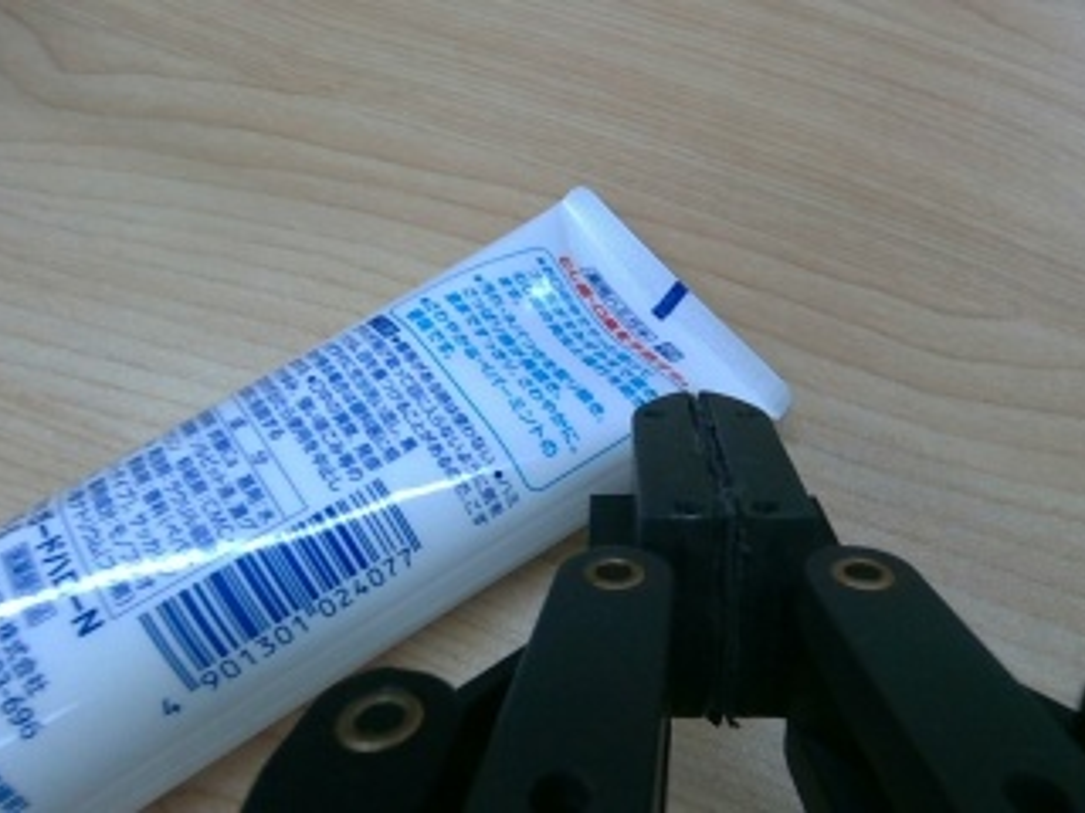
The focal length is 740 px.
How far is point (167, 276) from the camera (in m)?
0.149
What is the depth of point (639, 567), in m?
0.070
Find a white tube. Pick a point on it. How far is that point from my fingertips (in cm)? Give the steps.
Where the fingertips would meet: at (691, 449), depth ≈ 11.2 cm
White tube: at (150, 614), depth ≈ 8.8 cm
Ahead = object depth − fingertip depth = 8.8 − 11.2 = -2.4 cm
Right of the fingertips ≈ -6.7 cm
Down from the fingertips ≈ 1.9 cm
Straight-line distance = √(ahead² + right² + down²) = √((-2.4)² + (-6.7)² + 1.9²) = 7.4 cm
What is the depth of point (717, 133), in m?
0.167
